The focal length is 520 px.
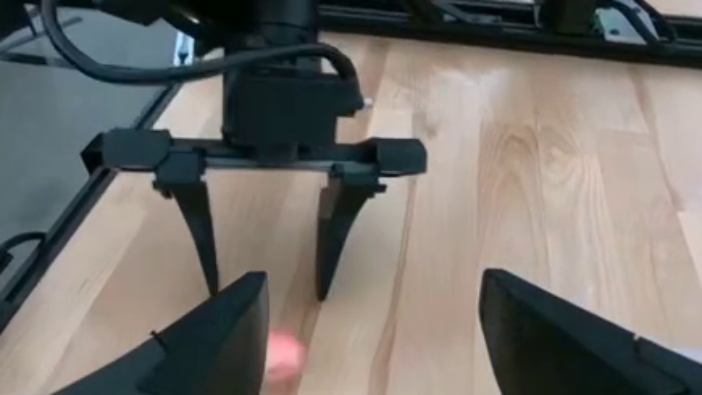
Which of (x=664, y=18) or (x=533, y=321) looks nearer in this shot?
(x=533, y=321)

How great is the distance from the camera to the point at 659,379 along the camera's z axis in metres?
0.063

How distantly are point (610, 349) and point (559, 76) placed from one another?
1.604ft

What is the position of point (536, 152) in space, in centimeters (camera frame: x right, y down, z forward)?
(14.9, -3.6, 43.0)

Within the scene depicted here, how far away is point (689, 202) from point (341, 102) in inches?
11.60

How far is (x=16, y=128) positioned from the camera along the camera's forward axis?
1.746 metres

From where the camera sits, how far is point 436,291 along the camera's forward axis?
1.087 ft

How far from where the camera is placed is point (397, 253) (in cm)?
35.2

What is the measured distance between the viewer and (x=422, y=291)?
0.331 metres

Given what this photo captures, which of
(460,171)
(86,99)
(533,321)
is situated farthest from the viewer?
(86,99)

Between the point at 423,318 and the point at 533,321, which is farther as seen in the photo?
the point at 423,318

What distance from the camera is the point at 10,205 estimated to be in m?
1.478

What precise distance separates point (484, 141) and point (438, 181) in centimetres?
6.6

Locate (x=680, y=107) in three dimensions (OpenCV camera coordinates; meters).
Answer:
(0.293, -0.081, 0.480)

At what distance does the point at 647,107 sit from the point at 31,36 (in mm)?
2472

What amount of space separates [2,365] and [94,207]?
12.6 centimetres

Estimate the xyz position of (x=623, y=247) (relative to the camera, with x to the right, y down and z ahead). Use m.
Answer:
(0.184, 0.034, 0.361)

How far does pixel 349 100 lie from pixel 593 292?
204mm

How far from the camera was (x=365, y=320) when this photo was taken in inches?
12.37

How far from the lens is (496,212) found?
1.251 ft

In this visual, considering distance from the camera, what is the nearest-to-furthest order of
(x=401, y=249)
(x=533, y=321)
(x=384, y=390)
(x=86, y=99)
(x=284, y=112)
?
(x=533, y=321) < (x=284, y=112) < (x=384, y=390) < (x=401, y=249) < (x=86, y=99)

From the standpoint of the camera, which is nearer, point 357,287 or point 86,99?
point 357,287

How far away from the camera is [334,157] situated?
0.307 m
